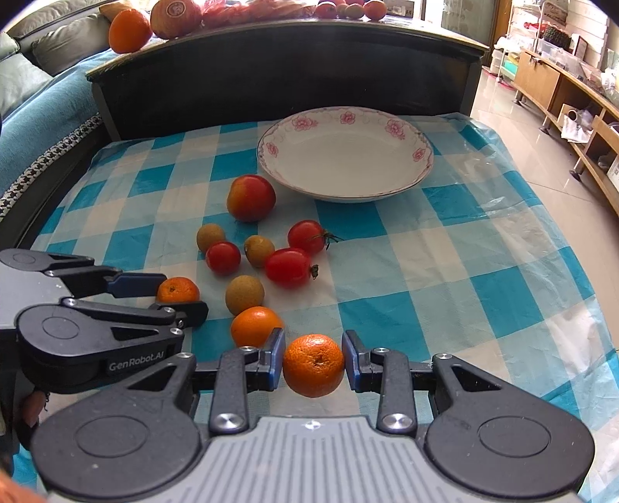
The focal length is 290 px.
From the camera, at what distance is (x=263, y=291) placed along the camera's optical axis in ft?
0.652

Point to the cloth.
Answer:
(483, 271)

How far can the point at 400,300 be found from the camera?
20.2cm

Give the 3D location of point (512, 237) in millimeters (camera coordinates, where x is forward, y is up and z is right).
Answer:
(223, 30, 188)

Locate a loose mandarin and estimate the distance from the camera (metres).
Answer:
(255, 326), 0.168 metres

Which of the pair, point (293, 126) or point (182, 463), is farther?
point (293, 126)

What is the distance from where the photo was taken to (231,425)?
0.184ft

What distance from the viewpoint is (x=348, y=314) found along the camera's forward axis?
0.199 meters

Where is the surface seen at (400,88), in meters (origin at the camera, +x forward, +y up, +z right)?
(0.327, 0.248, 0.121)

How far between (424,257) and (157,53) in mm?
439

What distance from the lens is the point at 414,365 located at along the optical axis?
94 mm

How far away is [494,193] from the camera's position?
255 mm

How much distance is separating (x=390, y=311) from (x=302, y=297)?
0.064 m

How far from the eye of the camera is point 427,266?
216mm

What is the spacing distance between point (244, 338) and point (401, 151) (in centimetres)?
25.0

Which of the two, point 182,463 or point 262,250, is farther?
point 262,250

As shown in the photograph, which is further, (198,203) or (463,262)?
(198,203)

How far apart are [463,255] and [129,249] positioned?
30.5cm

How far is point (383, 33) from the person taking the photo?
260 millimetres

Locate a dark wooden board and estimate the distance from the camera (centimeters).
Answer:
(270,69), 31.1 centimeters
